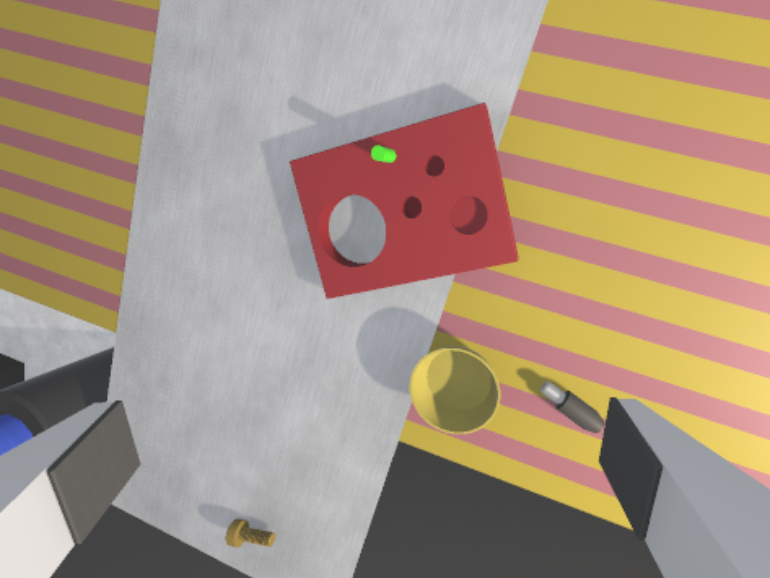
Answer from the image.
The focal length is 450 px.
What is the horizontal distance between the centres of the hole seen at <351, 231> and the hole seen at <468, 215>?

about 2.8 inches

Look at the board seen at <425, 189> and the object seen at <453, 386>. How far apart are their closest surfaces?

about 1.6 inches

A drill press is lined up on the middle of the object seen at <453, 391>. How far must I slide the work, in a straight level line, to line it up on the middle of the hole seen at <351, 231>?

about 4.5 inches

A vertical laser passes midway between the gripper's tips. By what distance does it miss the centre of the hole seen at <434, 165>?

about 2.6 inches

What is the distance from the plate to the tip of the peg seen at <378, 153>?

about 0.8 inches

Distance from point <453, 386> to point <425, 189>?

about 4.9 inches

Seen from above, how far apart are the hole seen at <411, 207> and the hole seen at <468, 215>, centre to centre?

about 1.3 inches

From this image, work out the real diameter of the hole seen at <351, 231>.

about 1.7 inches

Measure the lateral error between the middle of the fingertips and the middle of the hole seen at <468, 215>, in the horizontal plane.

about 1.3 inches

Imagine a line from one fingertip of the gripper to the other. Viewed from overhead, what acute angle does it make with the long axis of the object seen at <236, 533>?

about 0 deg

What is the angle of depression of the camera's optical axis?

about 68 deg

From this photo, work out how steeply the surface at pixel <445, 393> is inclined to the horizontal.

about 1 deg

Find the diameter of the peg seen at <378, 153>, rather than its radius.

about 0.3 inches

